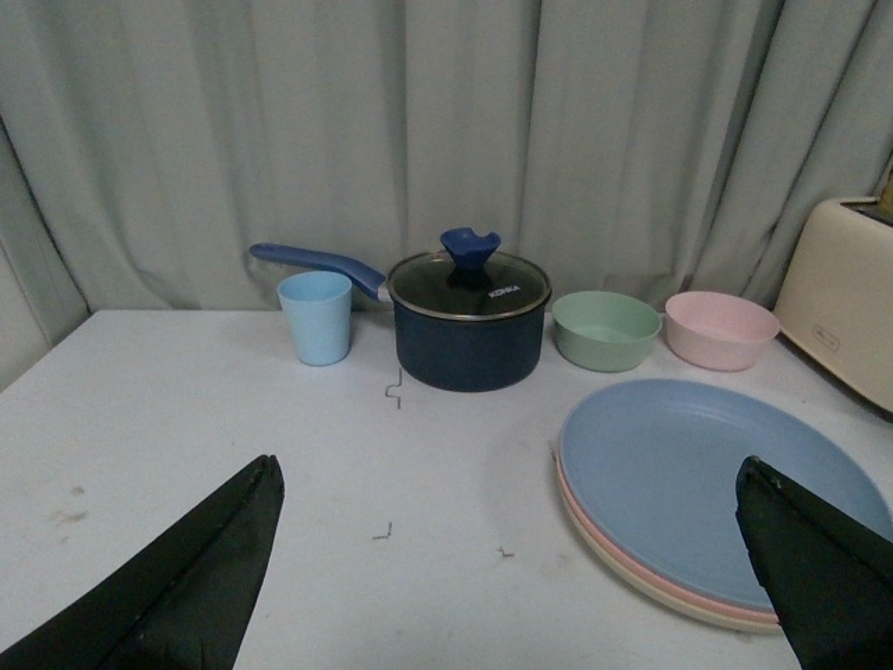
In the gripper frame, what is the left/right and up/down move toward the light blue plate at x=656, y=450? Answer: 17.0 cm right, then 24.4 cm down.
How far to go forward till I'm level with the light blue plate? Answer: 28.4 cm.
